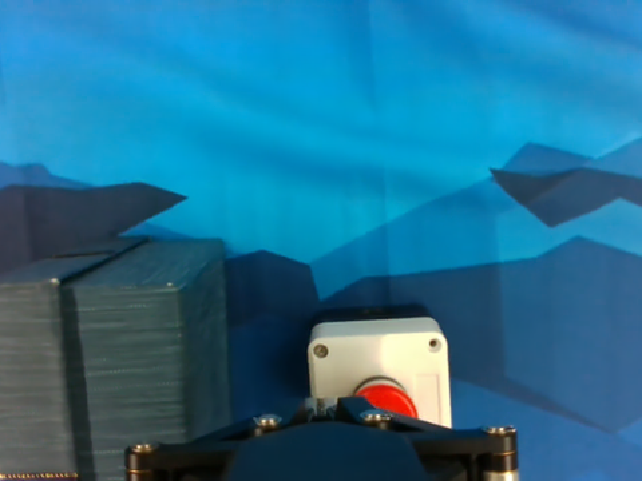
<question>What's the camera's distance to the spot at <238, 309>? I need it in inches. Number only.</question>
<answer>14.6</answer>
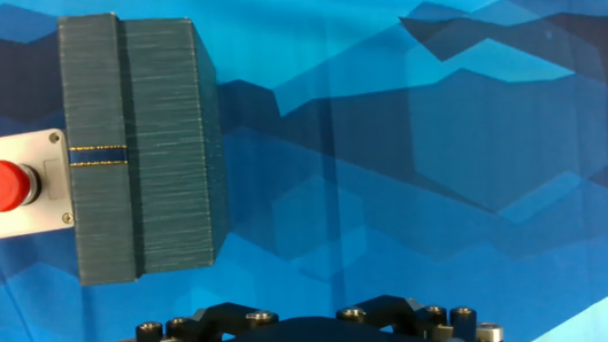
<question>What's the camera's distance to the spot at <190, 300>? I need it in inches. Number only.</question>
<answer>17.4</answer>
